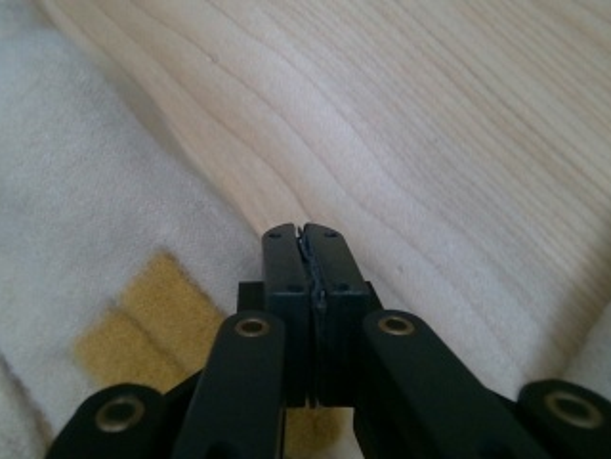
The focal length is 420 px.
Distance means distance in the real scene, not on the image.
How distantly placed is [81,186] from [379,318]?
0.309 feet

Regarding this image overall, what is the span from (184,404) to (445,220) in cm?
9.0

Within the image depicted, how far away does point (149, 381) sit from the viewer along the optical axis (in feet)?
0.291

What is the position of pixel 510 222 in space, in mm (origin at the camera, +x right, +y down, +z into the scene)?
(58, -2, 124)

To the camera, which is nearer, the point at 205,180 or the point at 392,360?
the point at 392,360

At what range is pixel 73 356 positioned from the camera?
0.090 metres

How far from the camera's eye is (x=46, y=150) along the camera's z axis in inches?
4.57

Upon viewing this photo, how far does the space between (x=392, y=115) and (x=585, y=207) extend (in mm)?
61

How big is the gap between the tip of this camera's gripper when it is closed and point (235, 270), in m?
0.022

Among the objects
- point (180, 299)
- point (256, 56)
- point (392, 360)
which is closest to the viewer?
point (392, 360)

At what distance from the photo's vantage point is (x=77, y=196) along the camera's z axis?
0.116 metres

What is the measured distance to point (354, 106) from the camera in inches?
5.28

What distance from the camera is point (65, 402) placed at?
8.8 centimetres

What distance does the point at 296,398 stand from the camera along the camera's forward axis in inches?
3.01

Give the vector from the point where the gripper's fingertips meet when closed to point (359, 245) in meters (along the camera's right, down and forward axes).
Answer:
(0.018, -0.002, 0.009)

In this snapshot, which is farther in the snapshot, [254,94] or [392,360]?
[254,94]

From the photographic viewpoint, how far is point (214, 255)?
9.7cm

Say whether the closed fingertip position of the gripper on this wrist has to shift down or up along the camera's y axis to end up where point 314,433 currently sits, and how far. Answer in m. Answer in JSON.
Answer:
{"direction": "down", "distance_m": 0.036}

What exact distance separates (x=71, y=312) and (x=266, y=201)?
0.199 feet

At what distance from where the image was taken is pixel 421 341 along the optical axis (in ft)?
0.222

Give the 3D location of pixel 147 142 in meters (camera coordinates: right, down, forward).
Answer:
(-0.050, -0.027, 0.126)

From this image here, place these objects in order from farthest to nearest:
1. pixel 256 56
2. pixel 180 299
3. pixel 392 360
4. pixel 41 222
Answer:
pixel 256 56
pixel 41 222
pixel 180 299
pixel 392 360

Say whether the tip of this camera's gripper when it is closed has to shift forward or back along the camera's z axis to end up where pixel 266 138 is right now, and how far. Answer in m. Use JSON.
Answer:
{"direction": "forward", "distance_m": 0.018}

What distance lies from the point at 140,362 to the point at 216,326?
19 mm

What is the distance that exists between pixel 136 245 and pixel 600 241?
125 millimetres

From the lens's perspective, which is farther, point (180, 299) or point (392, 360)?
point (180, 299)

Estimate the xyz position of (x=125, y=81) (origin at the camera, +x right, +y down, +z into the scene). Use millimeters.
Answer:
(-62, -51, 136)
